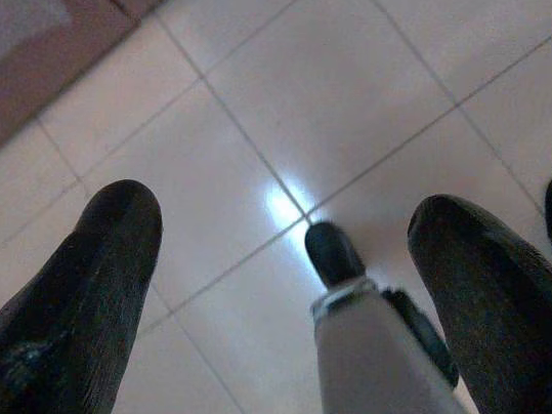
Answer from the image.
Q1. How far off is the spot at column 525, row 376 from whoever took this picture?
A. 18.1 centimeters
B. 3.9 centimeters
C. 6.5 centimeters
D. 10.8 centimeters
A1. C. 6.5 centimeters

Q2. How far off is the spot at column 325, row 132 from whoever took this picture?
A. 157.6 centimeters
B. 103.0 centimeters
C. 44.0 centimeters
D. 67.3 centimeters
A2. D. 67.3 centimeters

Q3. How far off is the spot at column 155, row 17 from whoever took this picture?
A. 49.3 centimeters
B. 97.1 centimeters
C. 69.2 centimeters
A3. C. 69.2 centimeters

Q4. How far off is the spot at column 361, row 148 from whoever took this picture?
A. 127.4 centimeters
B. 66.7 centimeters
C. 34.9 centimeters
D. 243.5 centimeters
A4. B. 66.7 centimeters

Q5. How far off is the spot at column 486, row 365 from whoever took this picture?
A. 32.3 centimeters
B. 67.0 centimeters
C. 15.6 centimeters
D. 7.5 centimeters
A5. D. 7.5 centimeters

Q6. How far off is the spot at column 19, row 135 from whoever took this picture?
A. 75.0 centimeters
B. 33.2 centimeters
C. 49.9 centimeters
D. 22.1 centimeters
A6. A. 75.0 centimeters

